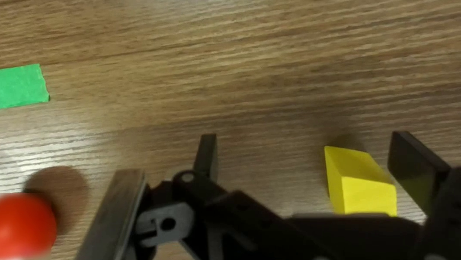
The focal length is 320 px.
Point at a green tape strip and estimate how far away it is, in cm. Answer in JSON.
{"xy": [10, 89], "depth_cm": 19.5}
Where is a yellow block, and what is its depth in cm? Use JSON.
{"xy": [360, 183], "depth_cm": 16.1}
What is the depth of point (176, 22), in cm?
18.2
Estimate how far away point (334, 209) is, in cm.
18.7
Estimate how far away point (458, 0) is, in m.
0.17
